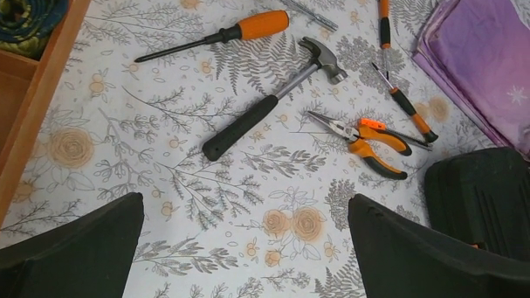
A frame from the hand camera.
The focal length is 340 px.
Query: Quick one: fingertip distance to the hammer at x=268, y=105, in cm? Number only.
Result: 24.9
